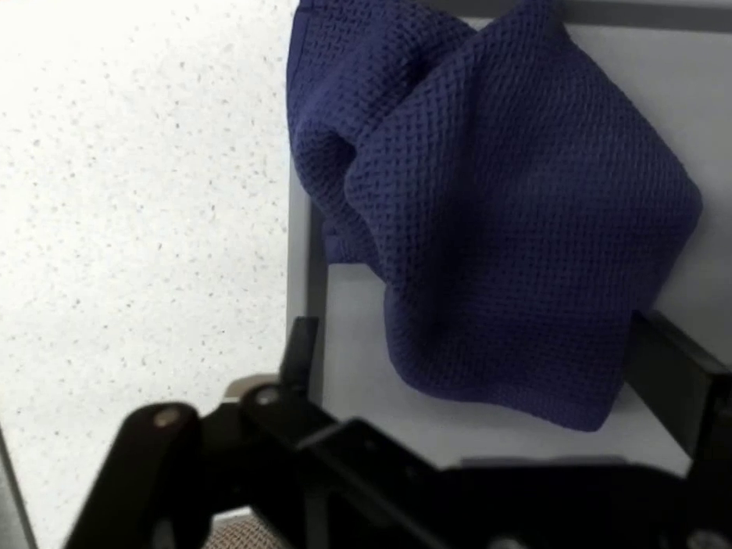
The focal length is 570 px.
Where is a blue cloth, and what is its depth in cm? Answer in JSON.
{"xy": [498, 185], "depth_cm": 26.6}
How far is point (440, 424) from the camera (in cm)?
34.5
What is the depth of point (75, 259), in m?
0.334
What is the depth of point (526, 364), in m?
0.304
